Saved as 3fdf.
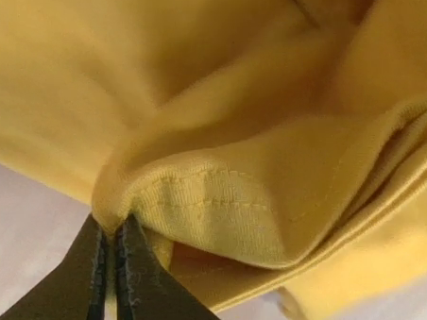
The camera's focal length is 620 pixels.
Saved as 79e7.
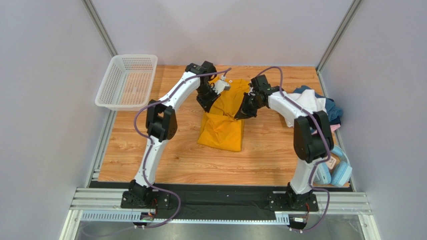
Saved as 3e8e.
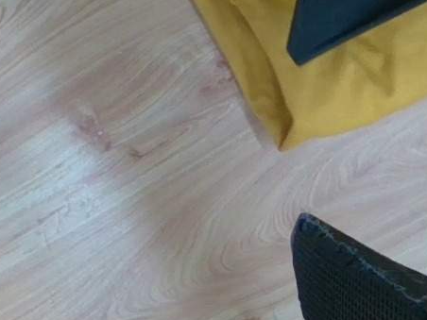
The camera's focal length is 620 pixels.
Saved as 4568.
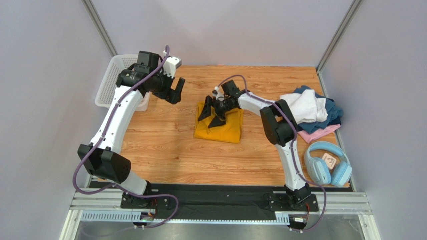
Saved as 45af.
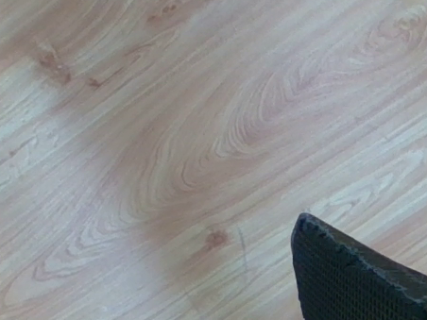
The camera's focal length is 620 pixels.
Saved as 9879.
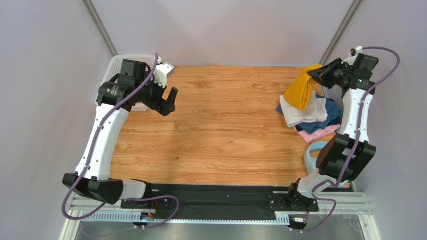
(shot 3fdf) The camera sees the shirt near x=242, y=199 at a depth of 14.0 cm.
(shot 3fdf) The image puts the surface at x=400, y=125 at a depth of 16.0 cm.
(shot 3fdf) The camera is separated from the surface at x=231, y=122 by 15.9 cm.
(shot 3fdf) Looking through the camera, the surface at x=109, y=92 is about 18.8 cm away.
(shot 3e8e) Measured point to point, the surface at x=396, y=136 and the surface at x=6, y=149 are 25.1 cm apart.
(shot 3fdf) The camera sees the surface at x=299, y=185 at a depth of 14.9 cm.
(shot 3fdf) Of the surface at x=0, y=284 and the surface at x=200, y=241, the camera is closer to the surface at x=200, y=241.
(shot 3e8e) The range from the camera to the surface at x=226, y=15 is 38.1 cm.
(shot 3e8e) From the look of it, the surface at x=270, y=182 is 41.0 cm from the camera.
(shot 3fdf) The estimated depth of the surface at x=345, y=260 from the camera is 22.6 cm.
